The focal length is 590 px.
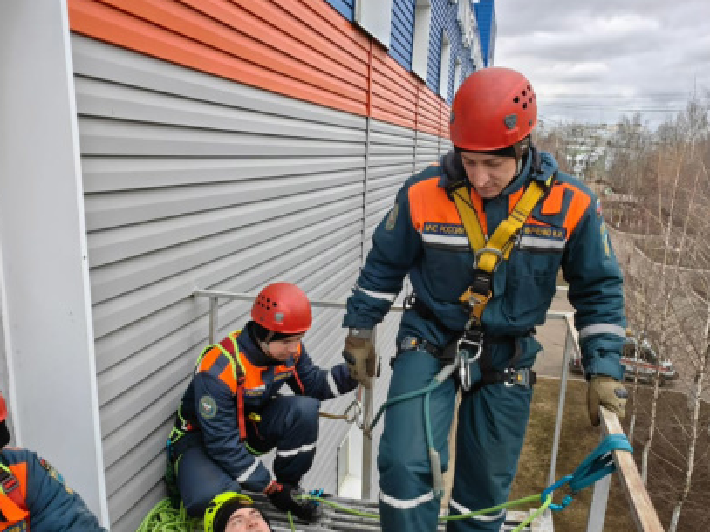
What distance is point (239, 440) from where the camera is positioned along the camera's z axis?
3.62 meters

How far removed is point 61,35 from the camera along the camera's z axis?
260 cm

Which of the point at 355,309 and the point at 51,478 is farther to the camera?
the point at 355,309

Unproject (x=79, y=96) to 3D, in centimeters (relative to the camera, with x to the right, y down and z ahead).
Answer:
(-127, -78, 295)

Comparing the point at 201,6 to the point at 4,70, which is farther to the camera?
the point at 201,6

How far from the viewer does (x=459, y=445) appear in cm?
294

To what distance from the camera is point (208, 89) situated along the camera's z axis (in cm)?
429

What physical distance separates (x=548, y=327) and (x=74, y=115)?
103 ft

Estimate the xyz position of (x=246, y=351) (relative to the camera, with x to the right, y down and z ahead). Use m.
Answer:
(-0.67, 0.55, 3.80)

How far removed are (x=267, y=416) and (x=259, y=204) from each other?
2039 millimetres

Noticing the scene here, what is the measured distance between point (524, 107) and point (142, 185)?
2169 mm

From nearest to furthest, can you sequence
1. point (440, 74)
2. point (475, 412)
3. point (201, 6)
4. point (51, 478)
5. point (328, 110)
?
point (51, 478), point (475, 412), point (201, 6), point (328, 110), point (440, 74)

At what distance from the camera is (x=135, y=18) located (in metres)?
3.40

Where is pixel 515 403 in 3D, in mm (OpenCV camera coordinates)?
(777, 666, 2733)

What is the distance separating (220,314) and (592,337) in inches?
118

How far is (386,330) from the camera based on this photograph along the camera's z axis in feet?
42.5

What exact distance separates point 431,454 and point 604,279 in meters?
1.15

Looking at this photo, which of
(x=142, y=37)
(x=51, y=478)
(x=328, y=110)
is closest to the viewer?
(x=51, y=478)

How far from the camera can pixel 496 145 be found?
101 inches

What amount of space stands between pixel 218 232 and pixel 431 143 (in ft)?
41.2

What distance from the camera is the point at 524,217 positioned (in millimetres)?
2653

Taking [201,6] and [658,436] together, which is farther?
[658,436]

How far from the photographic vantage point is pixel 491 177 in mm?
2662
